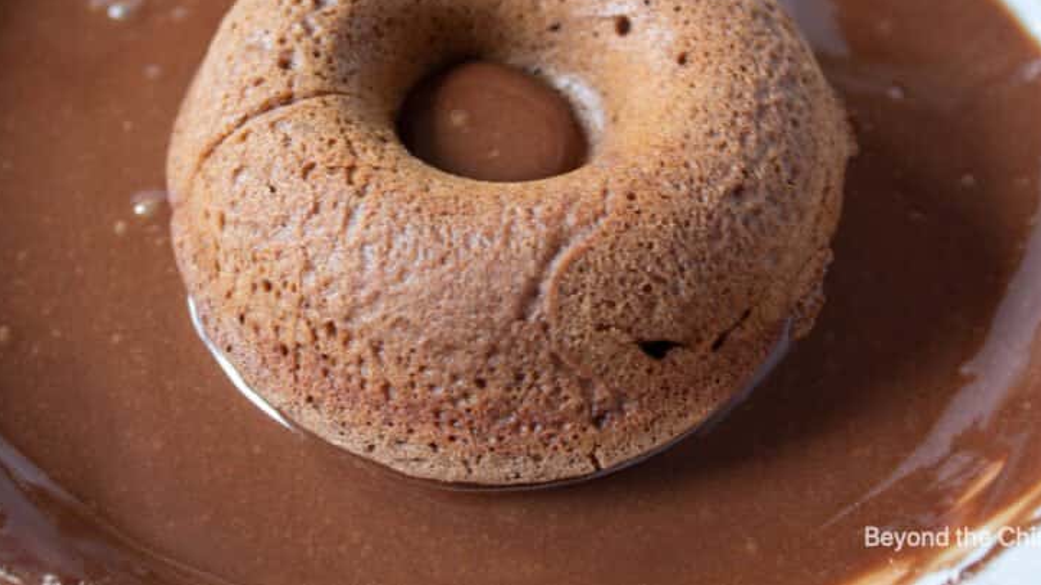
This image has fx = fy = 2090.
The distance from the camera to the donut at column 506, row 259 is 23.4 cm.
